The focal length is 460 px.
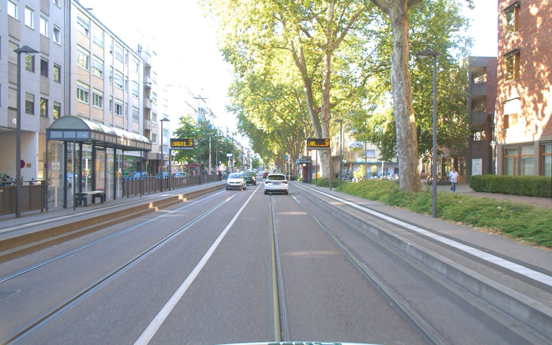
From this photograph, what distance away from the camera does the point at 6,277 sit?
6.94m

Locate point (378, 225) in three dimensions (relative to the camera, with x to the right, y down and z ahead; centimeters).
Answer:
(223, 120, 1056)

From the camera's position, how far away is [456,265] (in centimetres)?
604

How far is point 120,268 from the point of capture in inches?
298

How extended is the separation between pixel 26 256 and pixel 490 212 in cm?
975

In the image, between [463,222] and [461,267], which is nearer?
[461,267]

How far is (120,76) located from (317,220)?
135 ft

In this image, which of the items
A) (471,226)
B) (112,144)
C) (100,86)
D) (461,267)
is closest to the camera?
(461,267)

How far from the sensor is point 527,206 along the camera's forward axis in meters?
10.6

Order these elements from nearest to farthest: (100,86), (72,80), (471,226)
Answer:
(471,226) → (72,80) → (100,86)

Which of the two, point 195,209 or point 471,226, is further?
point 195,209

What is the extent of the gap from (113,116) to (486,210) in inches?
1710

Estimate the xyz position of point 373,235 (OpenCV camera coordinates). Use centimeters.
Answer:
(206, 140, 1027)

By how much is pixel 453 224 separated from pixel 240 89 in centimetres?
5682

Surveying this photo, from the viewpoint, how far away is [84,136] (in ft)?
48.8

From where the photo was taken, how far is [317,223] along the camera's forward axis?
14.2 m

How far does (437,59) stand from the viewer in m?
13.2

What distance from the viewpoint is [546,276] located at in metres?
5.46

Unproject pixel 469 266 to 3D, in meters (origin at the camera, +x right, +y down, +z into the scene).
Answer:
(2.42, 1.18, 5.96)

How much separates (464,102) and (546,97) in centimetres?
2823

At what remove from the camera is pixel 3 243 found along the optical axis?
8.09 metres

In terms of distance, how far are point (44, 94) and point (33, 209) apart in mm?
22291

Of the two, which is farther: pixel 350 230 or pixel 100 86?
pixel 100 86
